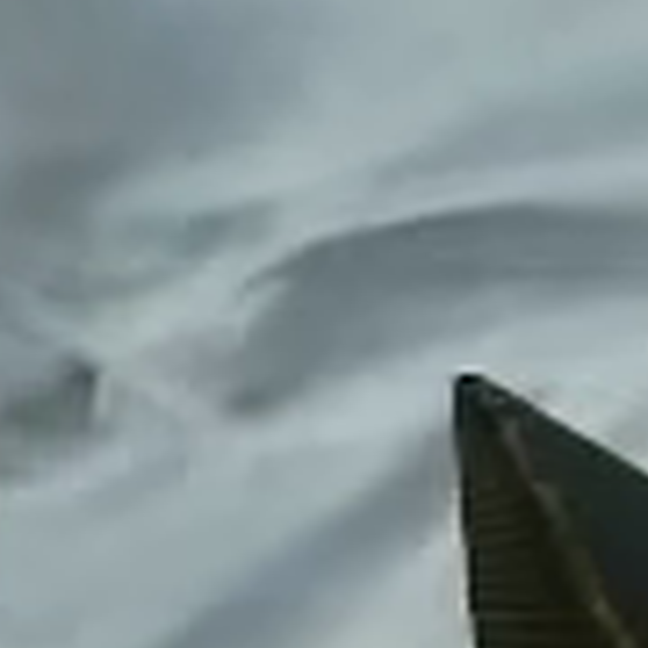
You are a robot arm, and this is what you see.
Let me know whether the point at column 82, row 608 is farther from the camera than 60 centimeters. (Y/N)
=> N
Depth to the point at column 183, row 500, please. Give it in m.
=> 0.244 meters
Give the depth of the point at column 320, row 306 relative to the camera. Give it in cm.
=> 22.8 centimeters
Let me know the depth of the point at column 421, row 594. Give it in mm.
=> 281 millimeters
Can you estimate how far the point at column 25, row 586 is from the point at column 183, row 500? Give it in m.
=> 0.025 meters
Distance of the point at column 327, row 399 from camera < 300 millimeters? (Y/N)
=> Y
